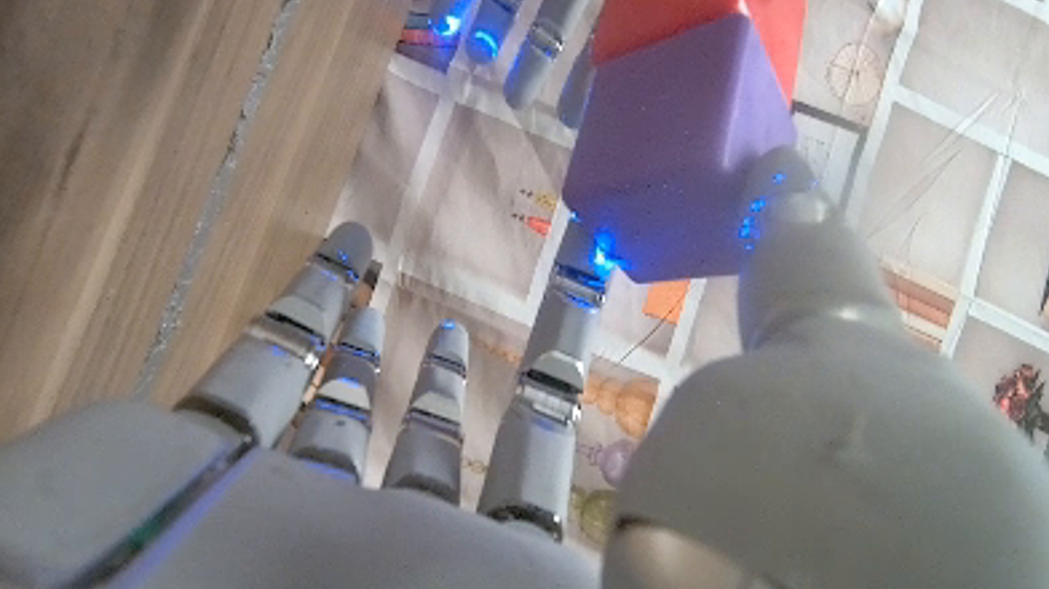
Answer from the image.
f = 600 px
- I need to know whether the purple block near column 686, row 119 is too wide for fingers that open to 0.021 m. Is it? Write 1 for yes and 0 for no.
= 1
- In which horizontal direction must the purple block near column 686, row 119 be translated to be centred in the frame?
= left
